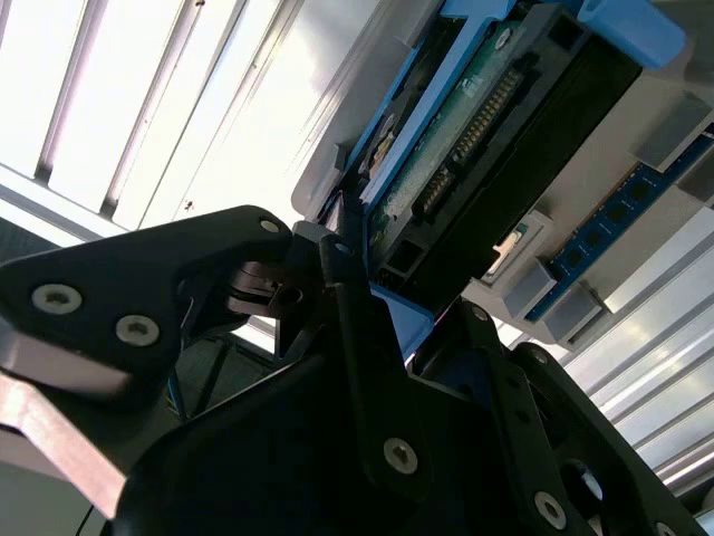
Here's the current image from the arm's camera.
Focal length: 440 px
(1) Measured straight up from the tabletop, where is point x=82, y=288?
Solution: 18.9 cm
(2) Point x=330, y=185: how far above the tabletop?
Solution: 2.5 cm
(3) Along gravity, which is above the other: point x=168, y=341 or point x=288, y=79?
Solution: point x=168, y=341
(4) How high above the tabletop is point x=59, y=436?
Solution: 20.7 cm
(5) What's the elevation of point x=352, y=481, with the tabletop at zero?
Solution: 20.9 cm
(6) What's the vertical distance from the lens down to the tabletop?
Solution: 24.8 cm
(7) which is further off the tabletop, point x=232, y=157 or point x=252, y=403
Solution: point x=252, y=403
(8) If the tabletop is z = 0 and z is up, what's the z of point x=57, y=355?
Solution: 20.2 cm
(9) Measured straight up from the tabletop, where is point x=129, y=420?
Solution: 20.3 cm
